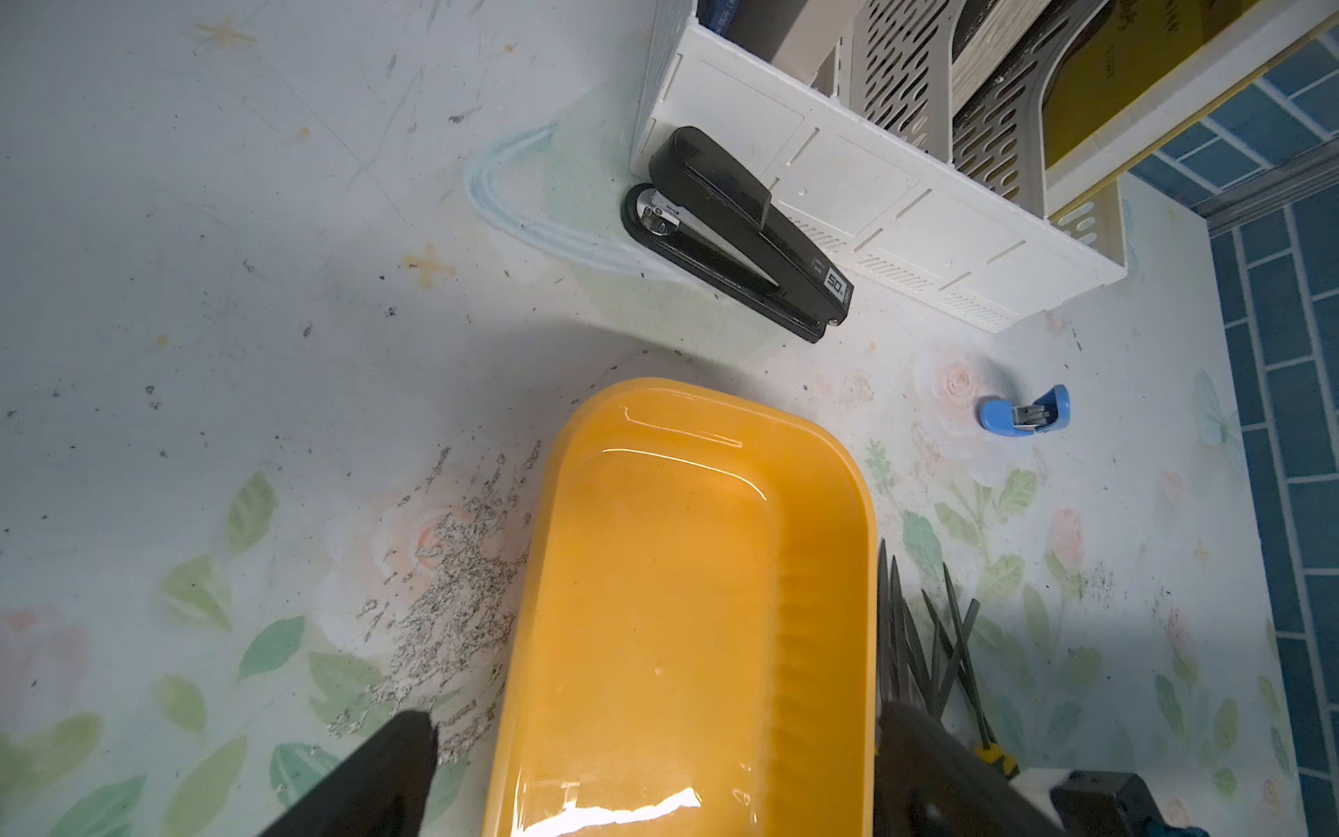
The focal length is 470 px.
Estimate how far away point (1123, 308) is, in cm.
48.1
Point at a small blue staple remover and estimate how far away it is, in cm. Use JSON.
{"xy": [1006, 420], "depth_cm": 36.5}
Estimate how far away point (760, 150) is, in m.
0.268
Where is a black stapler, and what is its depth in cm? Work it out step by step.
Location: (750, 254)
Endpoints: (648, 168), (835, 324)
Size in pixels = sqrt((835 - 648)^2 + (324 - 168)^2) = 244 px
True size: about 14.7 cm
Depth = focal length * true size / size in pixels = 470 * 14.7 / 244 = 28.3 cm
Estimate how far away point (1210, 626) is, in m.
0.439
